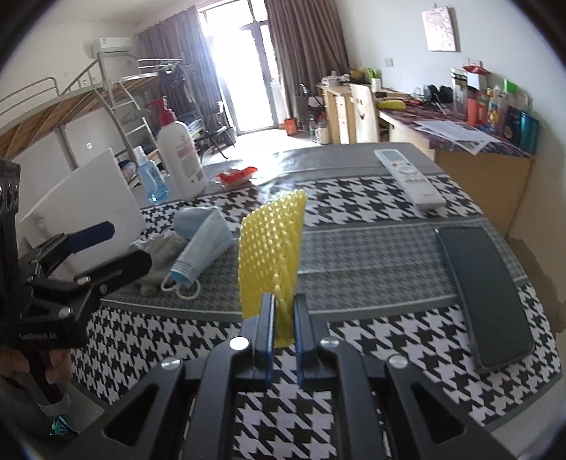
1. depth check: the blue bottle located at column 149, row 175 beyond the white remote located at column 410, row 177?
Yes
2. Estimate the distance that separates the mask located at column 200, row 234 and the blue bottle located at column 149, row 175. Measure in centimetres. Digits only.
28.1
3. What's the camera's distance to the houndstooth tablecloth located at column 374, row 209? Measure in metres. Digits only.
0.274
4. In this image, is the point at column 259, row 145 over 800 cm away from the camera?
No
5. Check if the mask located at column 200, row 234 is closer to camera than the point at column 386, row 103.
Yes
